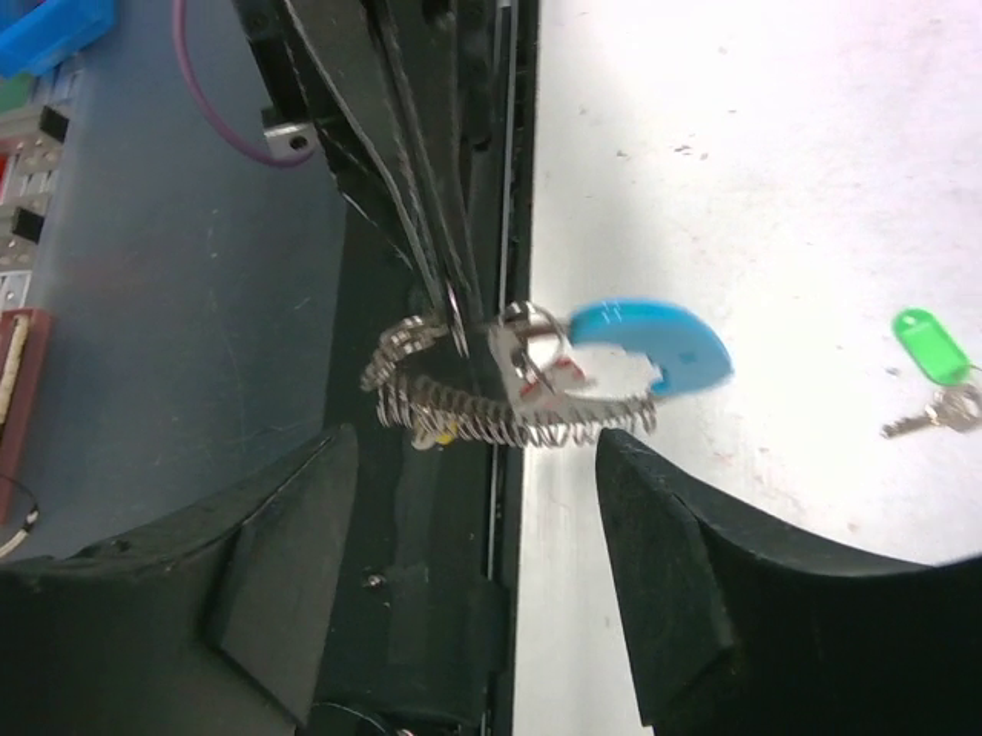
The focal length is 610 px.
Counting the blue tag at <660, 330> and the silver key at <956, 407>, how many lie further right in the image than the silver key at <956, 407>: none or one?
none
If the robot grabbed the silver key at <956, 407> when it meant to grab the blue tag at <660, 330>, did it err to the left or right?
right
